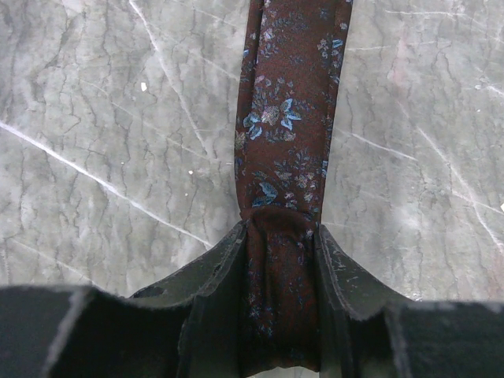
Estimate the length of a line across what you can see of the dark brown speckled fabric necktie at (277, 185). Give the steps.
True size: about 3.8 cm
Edge pixels: (236, 182), (323, 190)
Size in pixels = sqrt((323 - 236)^2 + (190 - 182)^2) = 87 px
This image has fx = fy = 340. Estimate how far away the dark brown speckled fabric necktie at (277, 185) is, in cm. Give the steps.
Distance = focal length * true size / size in pixels = 340 * 3.8 / 87 = 14.9 cm
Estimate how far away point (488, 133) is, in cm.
15.9
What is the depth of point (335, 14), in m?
0.16
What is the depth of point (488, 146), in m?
0.16
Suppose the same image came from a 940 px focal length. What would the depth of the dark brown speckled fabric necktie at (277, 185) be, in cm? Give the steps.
Distance = focal length * true size / size in pixels = 940 * 3.8 / 87 = 41.1 cm
